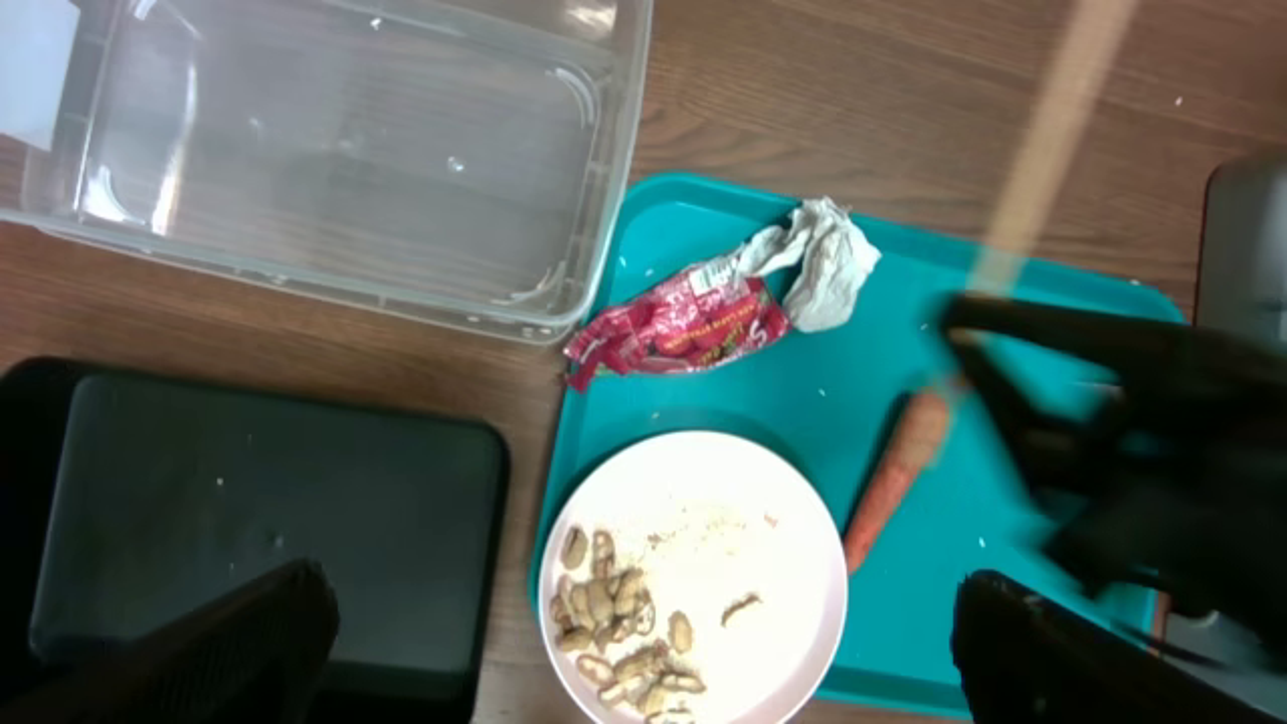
Would you say the red wrapper at pixel (708, 318) is wider than 2.2 centimetres? Reply YES or NO. Answer: YES.
how big is the red wrapper at pixel (708, 318) lengthwise
Round it. Answer: 13 centimetres.
Checking: how far is the white tissue at pixel (825, 238) from the carrot at pixel (917, 435)? Round it. Answer: 14 centimetres.
